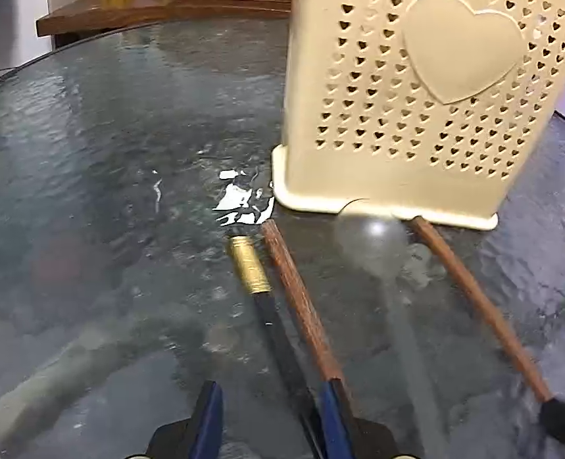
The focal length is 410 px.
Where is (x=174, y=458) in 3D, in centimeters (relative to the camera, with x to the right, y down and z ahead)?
(-2.5, 5.1, 7.8)

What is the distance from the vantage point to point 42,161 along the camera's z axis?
0.740 feet

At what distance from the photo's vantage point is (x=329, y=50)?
0.497 feet

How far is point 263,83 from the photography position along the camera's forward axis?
0.34 metres

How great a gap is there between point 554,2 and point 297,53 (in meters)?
0.12

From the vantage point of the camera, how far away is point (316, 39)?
14.9 cm

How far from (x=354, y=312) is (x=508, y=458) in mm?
88

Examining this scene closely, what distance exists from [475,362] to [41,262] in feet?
0.66

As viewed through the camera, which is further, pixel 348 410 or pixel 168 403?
pixel 168 403

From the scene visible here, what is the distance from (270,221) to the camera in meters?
0.19

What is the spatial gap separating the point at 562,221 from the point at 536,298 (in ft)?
0.35

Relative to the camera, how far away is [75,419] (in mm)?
114

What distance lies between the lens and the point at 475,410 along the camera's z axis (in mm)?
133

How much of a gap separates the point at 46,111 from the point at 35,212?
0.14 meters

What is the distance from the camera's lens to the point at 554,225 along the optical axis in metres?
0.24

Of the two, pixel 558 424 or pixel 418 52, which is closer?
pixel 558 424

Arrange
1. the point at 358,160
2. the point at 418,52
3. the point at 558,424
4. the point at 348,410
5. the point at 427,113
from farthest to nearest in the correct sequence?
the point at 358,160
the point at 427,113
the point at 418,52
the point at 558,424
the point at 348,410

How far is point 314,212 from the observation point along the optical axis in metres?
0.21

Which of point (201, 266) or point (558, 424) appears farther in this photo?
point (201, 266)

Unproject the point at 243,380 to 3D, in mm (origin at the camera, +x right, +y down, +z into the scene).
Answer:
(-14, 53, 135)

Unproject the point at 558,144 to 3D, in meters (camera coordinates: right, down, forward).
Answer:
(0.312, -0.109, 0.376)

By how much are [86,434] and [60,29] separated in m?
0.78

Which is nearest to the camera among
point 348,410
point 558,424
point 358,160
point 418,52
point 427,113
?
point 348,410
